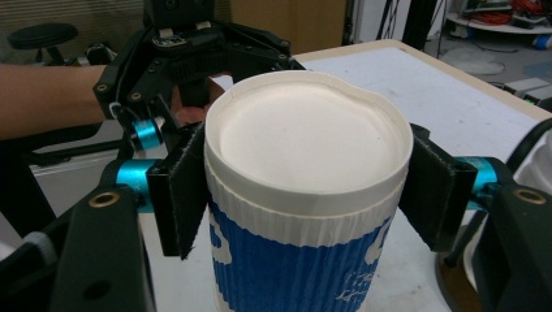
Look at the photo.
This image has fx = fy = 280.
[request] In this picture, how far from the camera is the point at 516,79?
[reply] roughly 1776 mm
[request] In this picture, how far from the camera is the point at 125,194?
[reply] roughly 65 mm
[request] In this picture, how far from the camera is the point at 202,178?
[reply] roughly 87 mm
